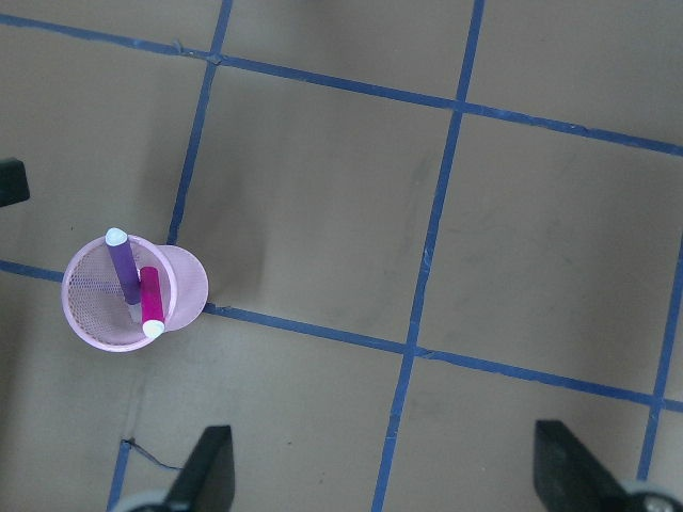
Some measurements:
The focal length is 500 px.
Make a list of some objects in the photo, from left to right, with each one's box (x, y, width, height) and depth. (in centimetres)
pink mesh cup: [61, 236, 147, 116]; 41.6 cm
purple marker: [106, 228, 35, 95]; 36.4 cm
magenta marker: [140, 267, 25, 72]; 36.6 cm

